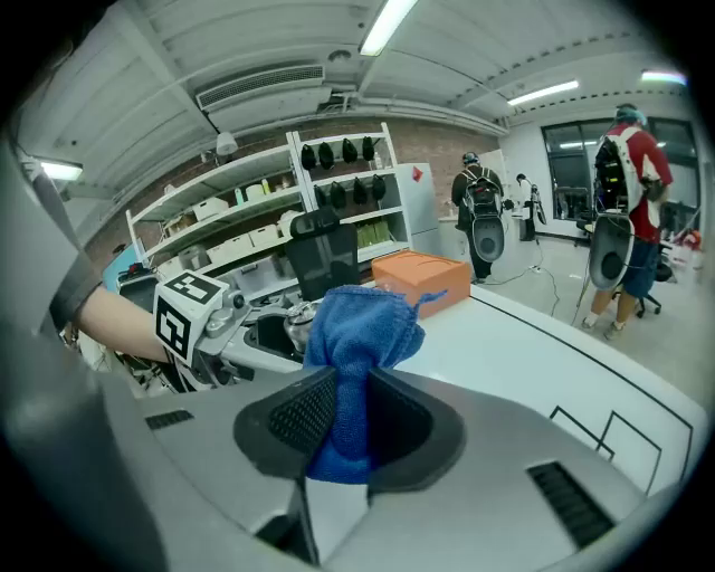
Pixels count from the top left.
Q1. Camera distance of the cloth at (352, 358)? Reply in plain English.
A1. About 99 millimetres.

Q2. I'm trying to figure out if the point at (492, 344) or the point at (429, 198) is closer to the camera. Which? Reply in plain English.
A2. It looks like the point at (492, 344) is nearer.

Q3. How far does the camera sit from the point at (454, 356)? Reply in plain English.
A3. Roughly 223 millimetres.

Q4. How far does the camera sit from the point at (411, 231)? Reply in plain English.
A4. The point at (411, 231) sits about 1949 millimetres away.

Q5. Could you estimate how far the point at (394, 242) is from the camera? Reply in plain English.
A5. It's 1995 millimetres away.

